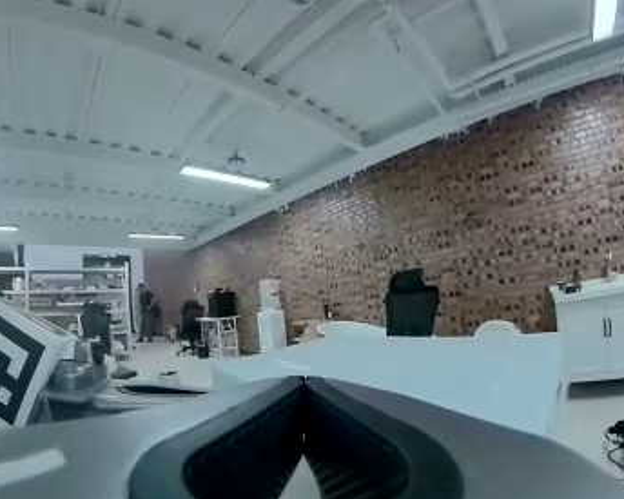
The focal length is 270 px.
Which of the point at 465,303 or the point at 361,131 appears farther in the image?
the point at 361,131

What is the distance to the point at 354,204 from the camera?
327.8cm

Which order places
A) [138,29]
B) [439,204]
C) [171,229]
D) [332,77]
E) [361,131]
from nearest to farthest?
[138,29] → [332,77] → [439,204] → [361,131] → [171,229]

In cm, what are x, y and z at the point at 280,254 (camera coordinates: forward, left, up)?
(416.8, 48.6, -8.2)

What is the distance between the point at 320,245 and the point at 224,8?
2779 millimetres

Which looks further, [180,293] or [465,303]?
[180,293]

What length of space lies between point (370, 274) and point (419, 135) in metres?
1.618

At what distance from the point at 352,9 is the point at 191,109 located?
5.639 feet

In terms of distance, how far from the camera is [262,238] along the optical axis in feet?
14.846

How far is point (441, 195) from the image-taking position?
2.542m

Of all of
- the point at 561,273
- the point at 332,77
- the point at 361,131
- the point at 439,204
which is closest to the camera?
the point at 561,273

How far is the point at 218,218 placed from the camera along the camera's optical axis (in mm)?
4601

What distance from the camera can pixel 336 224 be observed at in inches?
136.09

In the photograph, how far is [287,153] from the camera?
349.9 centimetres

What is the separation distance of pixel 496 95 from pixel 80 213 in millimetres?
5821

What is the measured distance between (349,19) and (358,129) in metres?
1.550

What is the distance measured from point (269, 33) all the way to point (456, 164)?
79.29 inches

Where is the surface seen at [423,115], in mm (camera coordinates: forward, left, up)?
(2752, -1237, 1488)

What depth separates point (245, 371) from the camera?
1.218 feet

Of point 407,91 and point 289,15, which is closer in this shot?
point 289,15

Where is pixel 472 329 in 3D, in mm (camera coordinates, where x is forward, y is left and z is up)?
(2295, -1493, -742)

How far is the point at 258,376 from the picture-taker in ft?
1.108

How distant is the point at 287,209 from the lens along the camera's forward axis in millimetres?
4121
